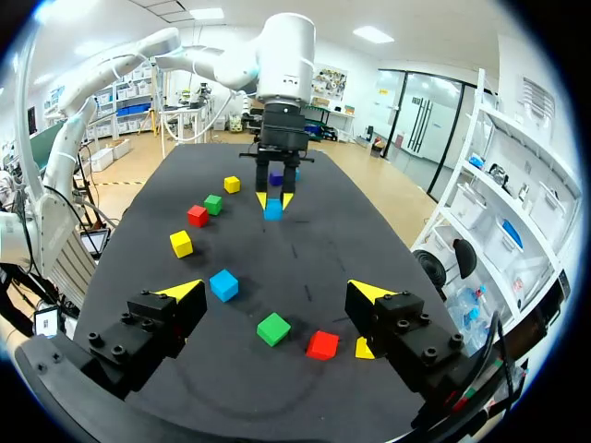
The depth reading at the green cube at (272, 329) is twenty-one centimetres.
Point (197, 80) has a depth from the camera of three hundred thirteen centimetres.
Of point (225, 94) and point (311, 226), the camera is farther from point (225, 94).
